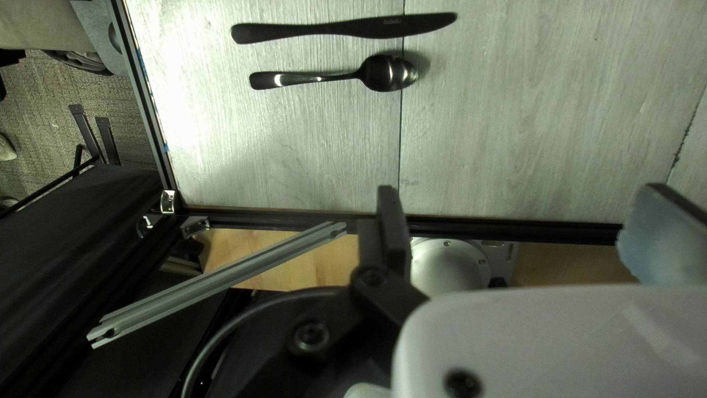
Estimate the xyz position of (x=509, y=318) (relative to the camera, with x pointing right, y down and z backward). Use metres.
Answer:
(0.031, 0.024, -0.077)

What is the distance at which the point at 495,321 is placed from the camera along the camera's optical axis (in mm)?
76

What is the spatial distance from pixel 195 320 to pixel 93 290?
1.850 feet

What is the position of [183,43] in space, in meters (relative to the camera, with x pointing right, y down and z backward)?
(-0.190, -0.177, -0.458)

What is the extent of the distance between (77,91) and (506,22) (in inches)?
66.96

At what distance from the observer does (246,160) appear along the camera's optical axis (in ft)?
1.72

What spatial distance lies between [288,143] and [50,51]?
696 millimetres

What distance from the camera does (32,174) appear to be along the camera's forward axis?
1810 millimetres

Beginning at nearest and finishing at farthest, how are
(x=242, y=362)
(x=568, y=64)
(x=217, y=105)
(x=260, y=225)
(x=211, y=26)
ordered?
(x=568, y=64) → (x=211, y=26) → (x=217, y=105) → (x=260, y=225) → (x=242, y=362)

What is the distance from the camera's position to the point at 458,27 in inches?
16.05

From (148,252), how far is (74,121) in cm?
146.6

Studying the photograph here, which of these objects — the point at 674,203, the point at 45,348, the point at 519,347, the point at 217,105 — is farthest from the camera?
the point at 217,105

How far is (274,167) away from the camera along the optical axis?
524 millimetres

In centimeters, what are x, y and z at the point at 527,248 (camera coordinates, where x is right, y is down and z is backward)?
(23.9, 6.9, -52.9)

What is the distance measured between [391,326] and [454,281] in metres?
0.39

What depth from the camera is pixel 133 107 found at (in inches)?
61.20

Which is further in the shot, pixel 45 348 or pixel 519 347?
pixel 45 348

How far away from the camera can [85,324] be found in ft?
1.30

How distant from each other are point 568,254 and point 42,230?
4.693 ft

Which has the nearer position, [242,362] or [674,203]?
[674,203]

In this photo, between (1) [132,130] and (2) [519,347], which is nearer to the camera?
(2) [519,347]

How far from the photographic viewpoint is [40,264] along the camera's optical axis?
1.10 metres

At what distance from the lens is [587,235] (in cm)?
49.5
